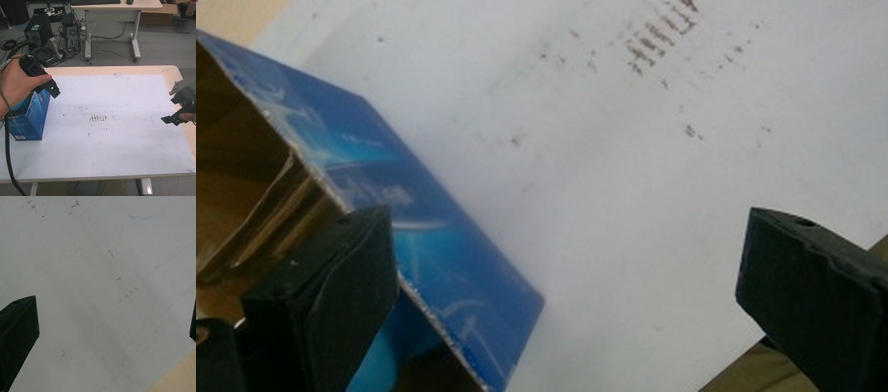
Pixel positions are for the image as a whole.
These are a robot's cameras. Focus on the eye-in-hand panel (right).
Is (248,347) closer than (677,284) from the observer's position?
Yes

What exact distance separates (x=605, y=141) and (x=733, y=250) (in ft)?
0.45

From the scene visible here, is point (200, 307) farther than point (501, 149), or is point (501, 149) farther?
point (501, 149)

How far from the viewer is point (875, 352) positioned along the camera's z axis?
0.06 m

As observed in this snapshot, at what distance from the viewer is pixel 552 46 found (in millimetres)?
352

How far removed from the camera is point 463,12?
359 mm

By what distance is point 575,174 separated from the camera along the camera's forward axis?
0.35m

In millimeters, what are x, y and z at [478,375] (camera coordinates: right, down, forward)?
(-29, 83, 188)

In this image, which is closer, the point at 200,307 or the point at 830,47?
the point at 200,307

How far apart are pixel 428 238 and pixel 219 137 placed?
0.17 meters

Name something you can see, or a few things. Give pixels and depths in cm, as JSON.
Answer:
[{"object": "carton", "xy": [436, 244], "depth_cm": 25.3}]

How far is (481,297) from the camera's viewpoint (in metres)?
0.25

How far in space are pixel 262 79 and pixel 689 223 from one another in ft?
1.03

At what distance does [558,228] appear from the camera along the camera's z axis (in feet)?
1.16

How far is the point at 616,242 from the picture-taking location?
0.35 m

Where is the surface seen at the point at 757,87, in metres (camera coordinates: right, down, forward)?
(0.173, -0.086, 0.336)

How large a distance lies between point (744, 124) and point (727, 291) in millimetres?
136

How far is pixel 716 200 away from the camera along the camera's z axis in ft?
1.12
